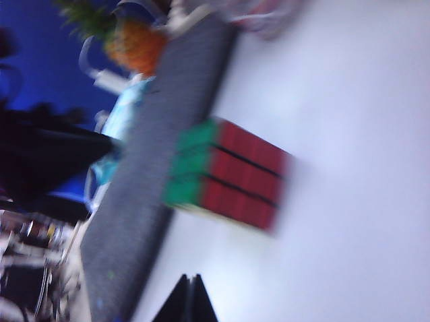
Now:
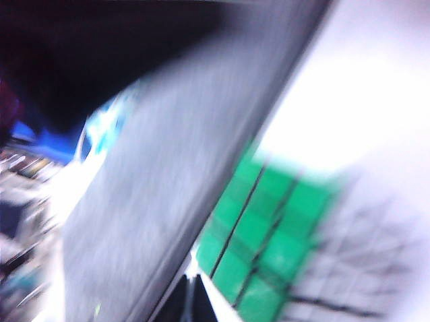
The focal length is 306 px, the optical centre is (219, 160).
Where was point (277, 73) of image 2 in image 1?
[211, 88]
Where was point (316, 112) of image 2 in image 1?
[234, 105]
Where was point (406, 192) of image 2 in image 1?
[271, 132]
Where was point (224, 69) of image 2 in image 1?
[182, 93]
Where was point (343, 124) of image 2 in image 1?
[246, 108]
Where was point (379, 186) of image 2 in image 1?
[261, 134]
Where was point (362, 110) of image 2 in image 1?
[254, 97]
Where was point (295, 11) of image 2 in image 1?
[216, 48]
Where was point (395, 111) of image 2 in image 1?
[267, 92]
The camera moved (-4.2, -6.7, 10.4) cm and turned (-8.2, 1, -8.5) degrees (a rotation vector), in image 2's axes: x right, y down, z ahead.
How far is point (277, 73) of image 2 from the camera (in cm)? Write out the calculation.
Same point in image 1: (211, 88)
Lens distortion: small
Corrected for the turn = (211, 88) rotated by (8.2, -1, 8.5) degrees = (220, 39)
Shift in x = 220 − 277 = -57 px
Pixels from centre = 220 − 219 = 1 px
Depth = (focal length × move right − pixels from centre × move ahead) / shift = (306 × (-4.2) − 1 × 10.4) / (-57) = (-1285.2 − 10.4) / (-57) = -1295.6 / (-57) = 22.7 cm
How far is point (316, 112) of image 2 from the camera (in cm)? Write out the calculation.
Same point in image 1: (234, 105)
Lens distortion: small
Corrected for the turn = (234, 105) rotated by (8.2, -1, 8.5) degrees = (241, 61)
Shift in x = 241 − 316 = -75 px
Pixels from centre = 241 − 219 = 22 px
Depth = (focal length × move right − pixels from centre × move ahead) / shift = (306 × (-4.2) − 22 × 10.4) / (-75) = (-1285.2 − 228.8) / (-75) = -1514 / (-75) = 20.2 cm
